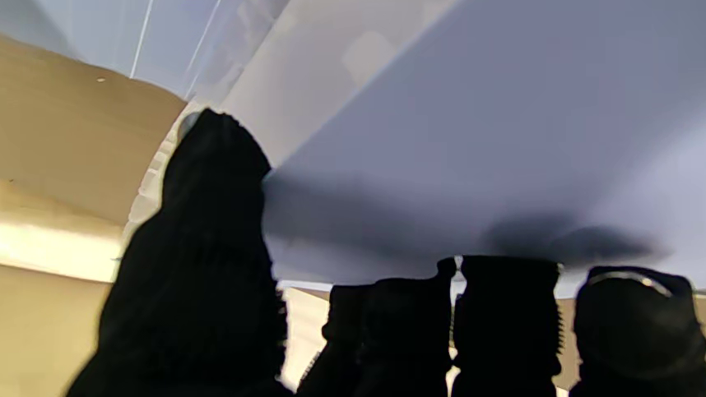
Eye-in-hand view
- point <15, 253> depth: 56.0 cm
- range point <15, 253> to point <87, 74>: 35.4 cm
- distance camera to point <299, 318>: 51.0 cm
